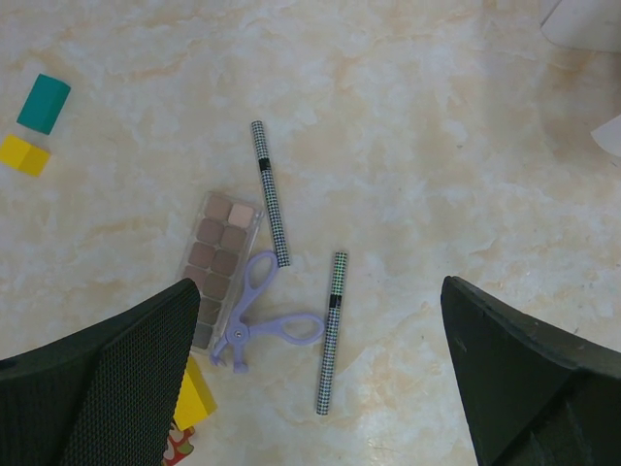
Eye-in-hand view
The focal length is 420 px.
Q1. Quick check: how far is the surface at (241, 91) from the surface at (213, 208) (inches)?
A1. 4.3in

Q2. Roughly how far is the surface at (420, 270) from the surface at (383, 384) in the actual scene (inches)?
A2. 3.8in

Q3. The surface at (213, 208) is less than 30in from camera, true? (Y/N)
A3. Y

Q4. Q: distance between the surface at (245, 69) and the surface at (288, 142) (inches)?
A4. 3.2in

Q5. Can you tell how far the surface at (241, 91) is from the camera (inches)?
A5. 15.0in

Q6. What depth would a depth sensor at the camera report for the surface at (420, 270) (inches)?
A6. 13.6in

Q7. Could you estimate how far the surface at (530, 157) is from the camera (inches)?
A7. 13.8in

